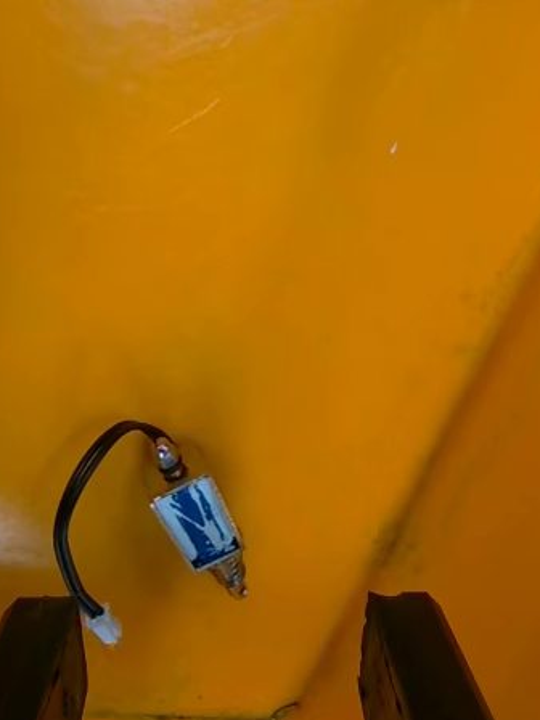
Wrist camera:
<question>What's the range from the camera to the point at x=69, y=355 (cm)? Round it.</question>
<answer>14 centimeters</answer>
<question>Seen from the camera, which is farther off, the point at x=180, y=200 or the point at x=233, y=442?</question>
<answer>The point at x=233, y=442</answer>
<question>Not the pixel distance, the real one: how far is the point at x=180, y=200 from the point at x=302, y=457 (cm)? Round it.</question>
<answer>8 centimeters</answer>
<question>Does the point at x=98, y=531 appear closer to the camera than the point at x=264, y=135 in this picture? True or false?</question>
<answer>False</answer>
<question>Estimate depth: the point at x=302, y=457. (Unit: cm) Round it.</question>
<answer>18 centimeters</answer>
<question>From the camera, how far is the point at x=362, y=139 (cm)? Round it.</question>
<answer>14 centimeters</answer>
